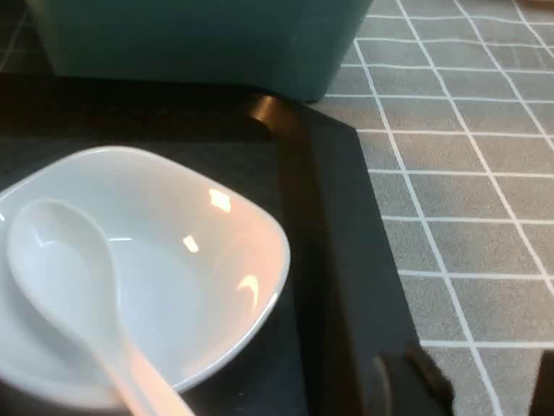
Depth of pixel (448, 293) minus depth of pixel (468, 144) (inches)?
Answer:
Around -3.7in
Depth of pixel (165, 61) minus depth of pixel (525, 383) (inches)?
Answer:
Around 4.3in
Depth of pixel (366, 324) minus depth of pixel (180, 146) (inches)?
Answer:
Around -4.9in
